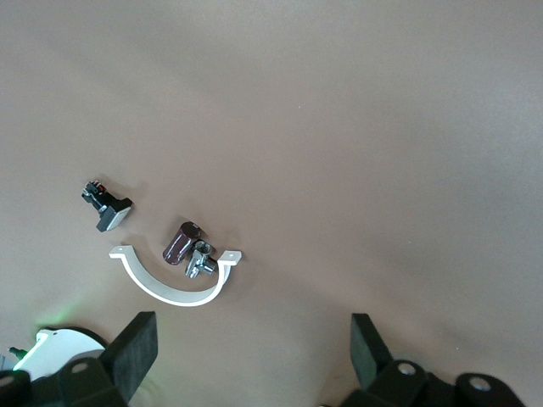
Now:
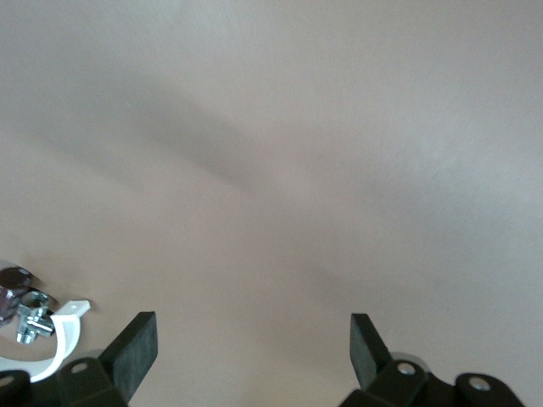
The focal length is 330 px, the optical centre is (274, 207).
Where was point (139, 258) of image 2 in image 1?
[286, 222]
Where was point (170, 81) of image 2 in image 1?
[336, 91]
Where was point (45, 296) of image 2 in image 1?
[208, 245]
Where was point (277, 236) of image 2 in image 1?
[400, 214]
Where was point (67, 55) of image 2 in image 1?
[258, 69]
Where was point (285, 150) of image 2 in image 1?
[420, 149]
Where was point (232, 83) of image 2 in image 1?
[386, 95]
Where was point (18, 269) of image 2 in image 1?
[191, 223]
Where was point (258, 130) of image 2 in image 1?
[400, 132]
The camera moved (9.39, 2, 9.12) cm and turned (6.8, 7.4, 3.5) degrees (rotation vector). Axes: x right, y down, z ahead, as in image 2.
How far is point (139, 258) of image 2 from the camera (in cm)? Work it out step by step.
Match in image 1: (286, 222)
Lens distortion: small
With the camera's turn undone = (286, 222) rotated by (-6.8, -7.4, -3.5) degrees = (245, 262)
Disparity in x = 245 - 139 = 106 px
Pixels from centre = 245 - 274 = -29 px
Depth = (focal length × move right - pixels from centre × move ahead) / disparity = (330 × 9.39 - (-29) × 9.12) / 106 = (3098.7 - (-264.48)) / 106 = 3363.18 / 106 = 31.7 cm
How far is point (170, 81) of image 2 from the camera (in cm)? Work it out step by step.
Match in image 1: (336, 91)
Lens distortion: small
With the camera's turn undone = (336, 91) rotated by (-6.8, -7.4, -3.5) degrees = (286, 133)
Disparity in x = 286 - 170 = 116 px
Pixels from centre = 286 - 274 = 12 px
Depth = (focal length × move right - pixels from centre × move ahead) / disparity = (330 × 9.39 - 12 × 9.12) / 116 = (3098.7 - 109.44) / 116 = 2989.26 / 116 = 25.8 cm
